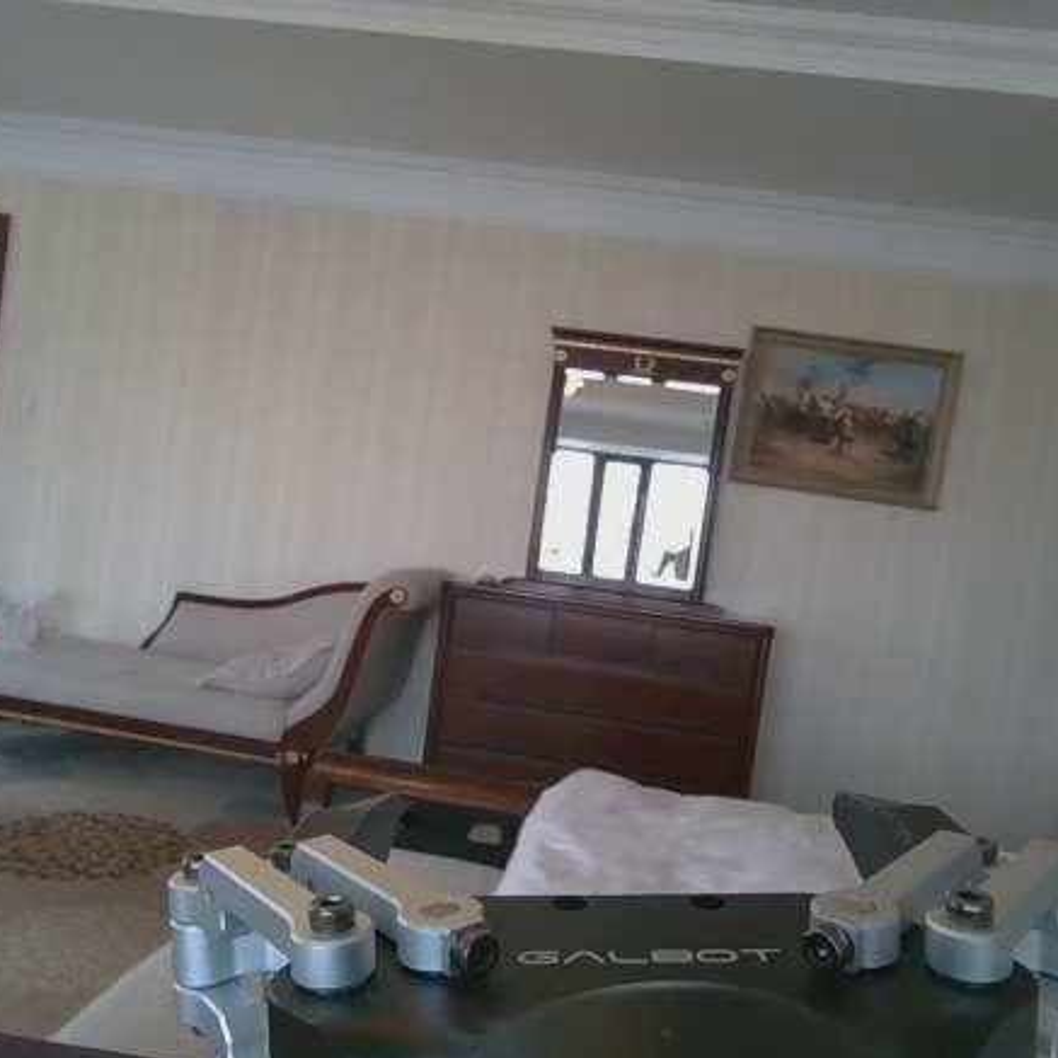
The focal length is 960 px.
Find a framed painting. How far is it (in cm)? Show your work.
Pixel: (843, 417)
Endpoints: (736, 402), (947, 432)
Size in the image = sqrt((947 - 736)^2 + (432 - 402)^2) = 213 px
True size: about 78.8 cm
Depth = focal length * true size / size in the image = 960 * 78.8 / 213 = 355.2 cm
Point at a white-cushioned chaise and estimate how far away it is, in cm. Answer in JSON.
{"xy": [139, 681], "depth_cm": 315.4}
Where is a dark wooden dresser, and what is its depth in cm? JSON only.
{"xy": [594, 691], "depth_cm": 324.3}
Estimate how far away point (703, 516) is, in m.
3.607
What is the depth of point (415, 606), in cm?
311.3
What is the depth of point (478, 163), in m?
3.538
